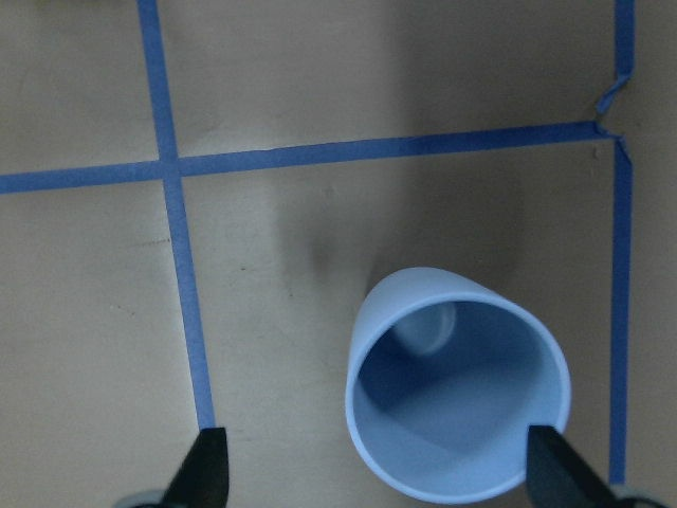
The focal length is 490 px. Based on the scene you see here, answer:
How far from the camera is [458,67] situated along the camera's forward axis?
0.25 meters

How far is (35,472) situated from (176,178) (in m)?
0.20

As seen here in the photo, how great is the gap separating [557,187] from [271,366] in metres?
0.19

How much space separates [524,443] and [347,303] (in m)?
0.12

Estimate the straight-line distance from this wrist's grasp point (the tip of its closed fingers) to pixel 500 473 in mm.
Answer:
58

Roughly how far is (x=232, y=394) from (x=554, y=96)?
239 mm

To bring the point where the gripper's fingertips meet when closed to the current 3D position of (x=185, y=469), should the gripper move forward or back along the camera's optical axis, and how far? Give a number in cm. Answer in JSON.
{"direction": "back", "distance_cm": 4.1}

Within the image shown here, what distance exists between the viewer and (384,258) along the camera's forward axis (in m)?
0.27

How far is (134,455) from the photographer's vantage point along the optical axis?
290mm

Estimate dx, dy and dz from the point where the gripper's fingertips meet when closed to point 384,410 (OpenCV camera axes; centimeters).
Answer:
(0.7, 1.3, 6.2)

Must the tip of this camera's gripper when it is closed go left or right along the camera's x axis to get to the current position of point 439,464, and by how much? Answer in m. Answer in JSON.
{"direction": "right", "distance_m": 0.027}

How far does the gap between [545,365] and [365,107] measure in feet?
0.49

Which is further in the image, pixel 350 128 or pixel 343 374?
pixel 343 374

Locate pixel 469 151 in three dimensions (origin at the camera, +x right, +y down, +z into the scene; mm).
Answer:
(66, -53, 257)

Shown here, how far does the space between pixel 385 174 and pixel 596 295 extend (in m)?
0.14

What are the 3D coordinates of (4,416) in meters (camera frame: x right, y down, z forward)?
(-0.198, 0.095, 0.284)

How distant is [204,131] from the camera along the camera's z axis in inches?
10.03

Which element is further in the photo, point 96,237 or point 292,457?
point 292,457

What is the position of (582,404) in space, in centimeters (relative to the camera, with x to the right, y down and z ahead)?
(13.9, 8.8, 28.5)

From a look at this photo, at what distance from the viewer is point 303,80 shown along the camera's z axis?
0.821 feet

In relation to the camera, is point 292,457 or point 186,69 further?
point 292,457

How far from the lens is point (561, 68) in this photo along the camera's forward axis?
0.25 meters

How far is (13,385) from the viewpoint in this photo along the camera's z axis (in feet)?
0.92

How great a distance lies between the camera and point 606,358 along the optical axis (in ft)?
0.92

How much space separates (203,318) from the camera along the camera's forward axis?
274mm
